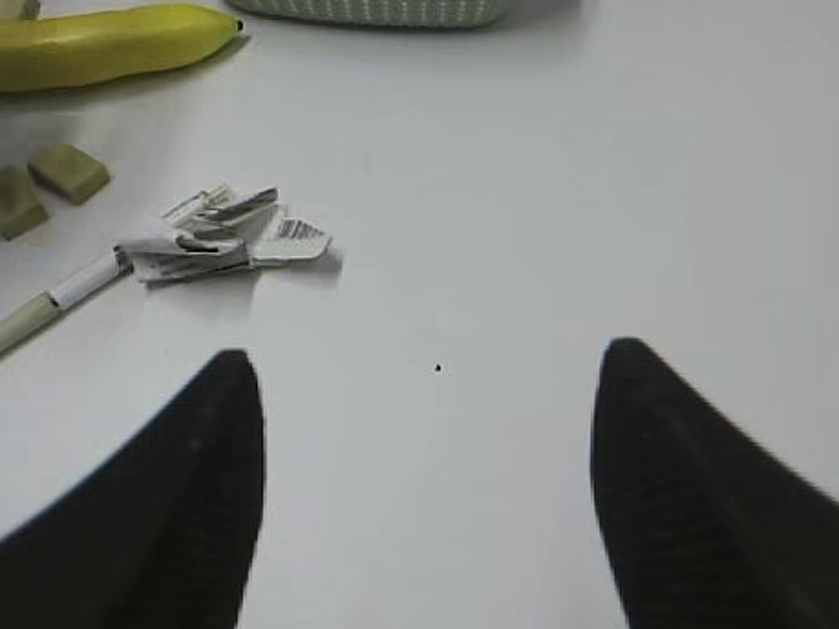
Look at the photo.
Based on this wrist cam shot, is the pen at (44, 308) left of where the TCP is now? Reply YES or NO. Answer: YES
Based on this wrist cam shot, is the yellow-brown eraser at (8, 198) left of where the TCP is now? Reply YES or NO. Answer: YES
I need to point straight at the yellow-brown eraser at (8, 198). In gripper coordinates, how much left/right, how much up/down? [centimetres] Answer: The sideways and vertical offset from the gripper's axis to the yellow-brown eraser at (8, 198) is 19.1 centimetres left and 8.7 centimetres down.
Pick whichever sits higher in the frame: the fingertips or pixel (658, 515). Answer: In the frame, the fingertips appear higher than pixel (658, 515).
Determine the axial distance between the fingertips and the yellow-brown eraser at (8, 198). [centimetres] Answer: Along where the gripper points, the separation between its tips and the yellow-brown eraser at (8, 198) is 29.2 centimetres.
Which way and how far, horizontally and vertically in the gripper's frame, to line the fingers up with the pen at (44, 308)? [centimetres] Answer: The alignment correction needed for the pen at (44, 308) in gripper coordinates is 16.2 centimetres left and 11.8 centimetres down.
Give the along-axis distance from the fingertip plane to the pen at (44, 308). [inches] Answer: The fingertips would draw even with the pen at (44, 308) after a forward move of 9.6 inches.
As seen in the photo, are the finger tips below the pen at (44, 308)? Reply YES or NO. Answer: YES.
